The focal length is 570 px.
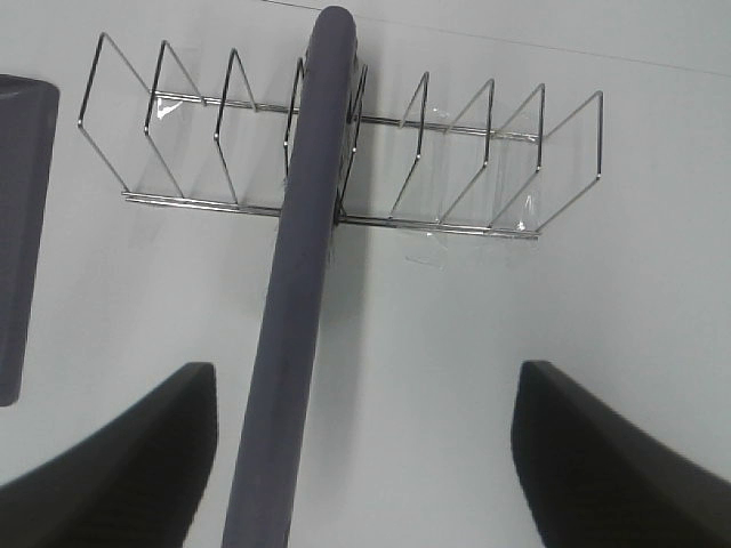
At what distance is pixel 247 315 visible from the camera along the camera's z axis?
0.39m

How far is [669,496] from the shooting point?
0.07 metres

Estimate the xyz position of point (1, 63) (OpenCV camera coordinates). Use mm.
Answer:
(-257, -135, 407)

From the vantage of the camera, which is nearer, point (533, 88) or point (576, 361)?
point (576, 361)

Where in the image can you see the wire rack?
[353,150]

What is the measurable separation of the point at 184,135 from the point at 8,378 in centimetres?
19.7

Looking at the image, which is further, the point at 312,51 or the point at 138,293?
the point at 138,293

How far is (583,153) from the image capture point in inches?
17.59

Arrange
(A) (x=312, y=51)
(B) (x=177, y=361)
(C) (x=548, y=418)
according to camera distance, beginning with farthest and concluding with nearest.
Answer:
(B) (x=177, y=361) > (A) (x=312, y=51) > (C) (x=548, y=418)

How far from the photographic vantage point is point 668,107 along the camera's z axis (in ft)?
1.52

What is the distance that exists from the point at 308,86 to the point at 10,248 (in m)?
0.23

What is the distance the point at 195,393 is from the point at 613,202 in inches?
16.01

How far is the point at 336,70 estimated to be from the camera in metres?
0.33

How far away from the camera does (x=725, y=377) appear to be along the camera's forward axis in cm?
42.0

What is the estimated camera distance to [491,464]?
0.39 m

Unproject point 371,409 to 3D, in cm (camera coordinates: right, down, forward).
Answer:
(0.4, 10.5, 38.7)

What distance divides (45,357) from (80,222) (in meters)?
0.09

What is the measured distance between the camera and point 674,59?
0.47 m
